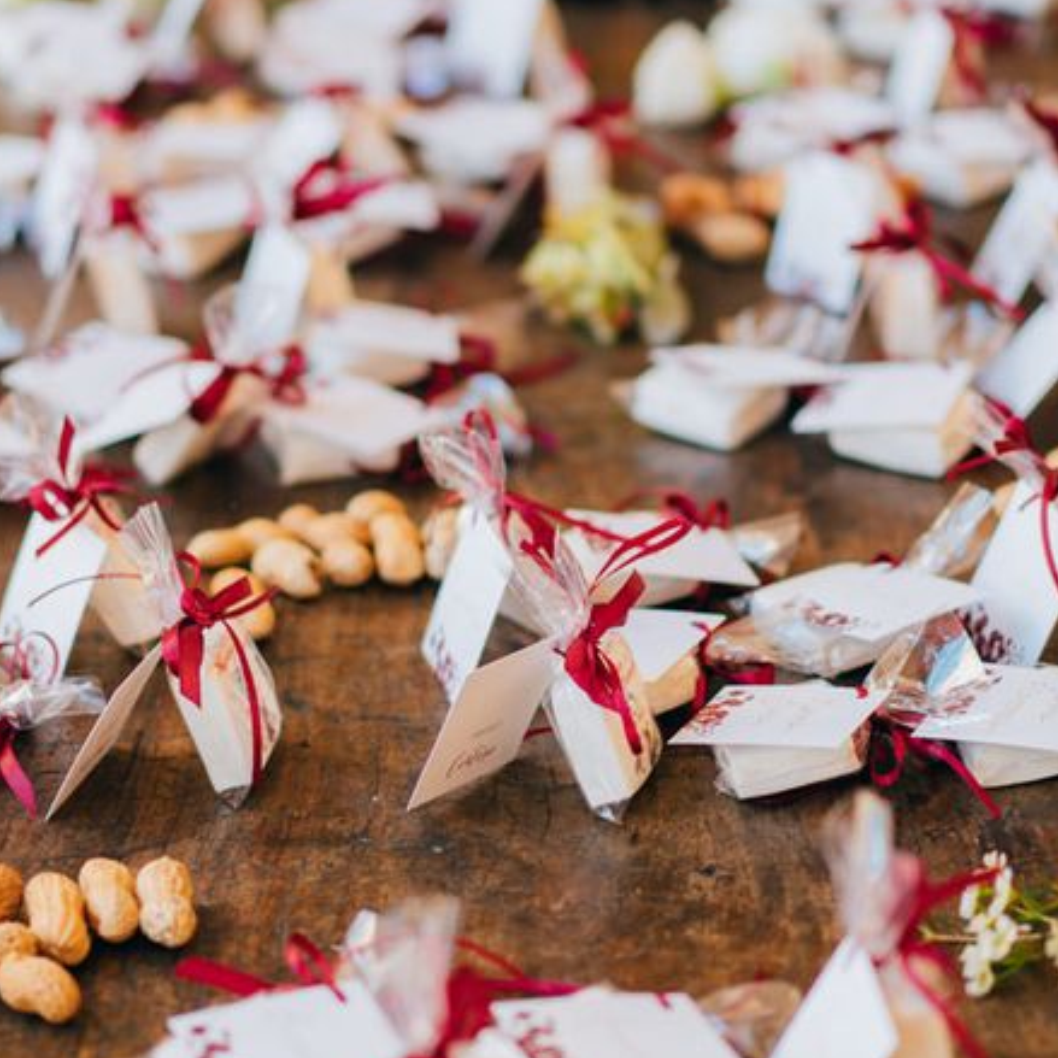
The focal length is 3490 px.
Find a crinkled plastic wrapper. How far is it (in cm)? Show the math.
Pixel: (222, 671)
Edge pixels: (138, 509), (256, 779)
Size in the image = sqrt((256 - 138)^2 + (779 - 509)^2) = 295 px
Real size ≈ 11.3 cm
Depth = focal length * real size / size in the image = 3490 * 11.3 / 295 = 133.7 cm
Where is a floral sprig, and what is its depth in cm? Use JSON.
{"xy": [1032, 931], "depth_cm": 125.5}
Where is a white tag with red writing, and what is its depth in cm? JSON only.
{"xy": [620, 1051], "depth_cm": 118.2}
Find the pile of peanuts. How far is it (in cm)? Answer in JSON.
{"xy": [46, 931], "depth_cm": 126.2}
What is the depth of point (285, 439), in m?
1.56
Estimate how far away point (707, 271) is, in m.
1.77
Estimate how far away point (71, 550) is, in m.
1.41
